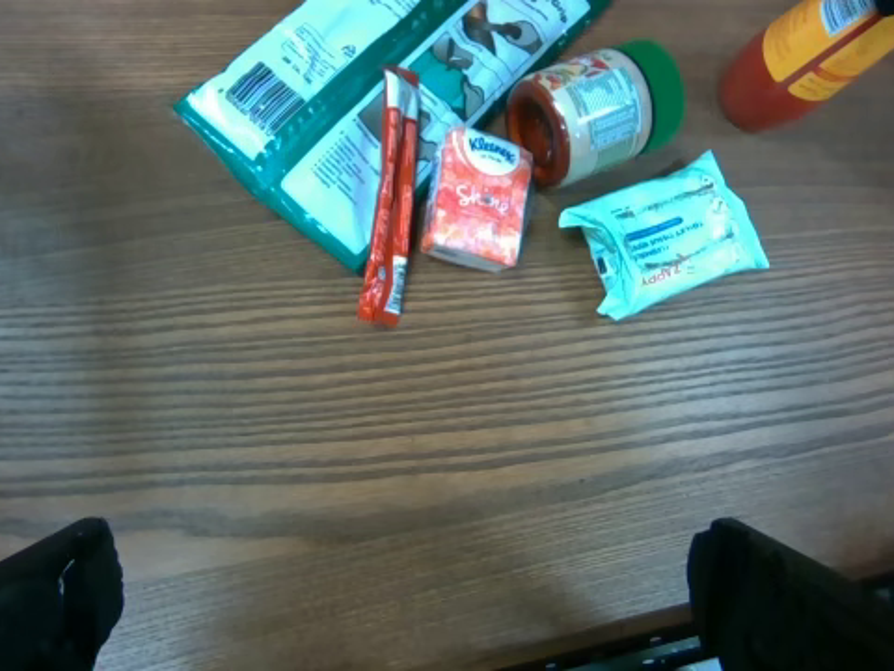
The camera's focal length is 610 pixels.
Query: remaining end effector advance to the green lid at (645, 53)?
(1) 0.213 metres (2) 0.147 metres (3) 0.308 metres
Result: (3)
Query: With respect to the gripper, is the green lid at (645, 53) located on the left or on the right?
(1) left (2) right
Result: (2)
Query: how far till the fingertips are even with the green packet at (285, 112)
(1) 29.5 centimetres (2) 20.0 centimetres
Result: (1)
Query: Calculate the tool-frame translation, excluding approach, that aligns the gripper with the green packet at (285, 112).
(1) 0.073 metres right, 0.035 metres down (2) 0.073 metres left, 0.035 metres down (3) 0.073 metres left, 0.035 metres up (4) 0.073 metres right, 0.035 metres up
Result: (3)
